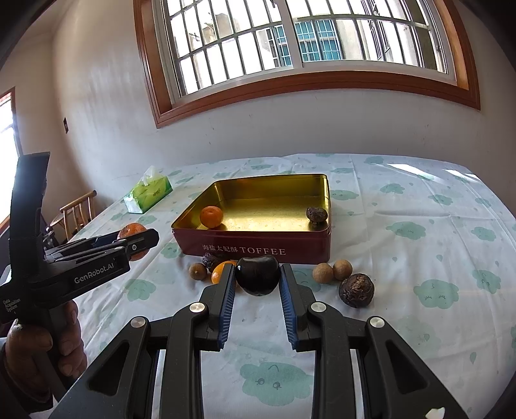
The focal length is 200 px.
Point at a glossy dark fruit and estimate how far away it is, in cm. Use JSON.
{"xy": [257, 274], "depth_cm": 10.9}
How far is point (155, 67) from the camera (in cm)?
73.1
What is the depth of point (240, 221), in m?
0.36
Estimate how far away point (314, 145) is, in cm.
68.8
